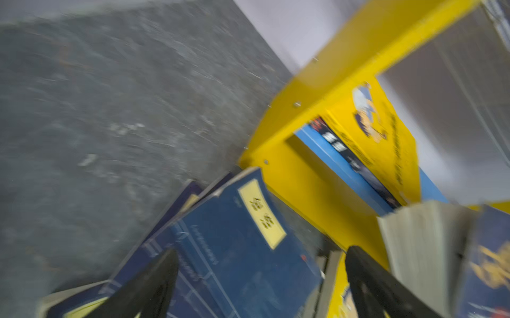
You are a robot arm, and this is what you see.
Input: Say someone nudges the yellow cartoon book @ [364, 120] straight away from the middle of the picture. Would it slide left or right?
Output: right
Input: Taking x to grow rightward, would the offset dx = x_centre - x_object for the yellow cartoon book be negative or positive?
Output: negative
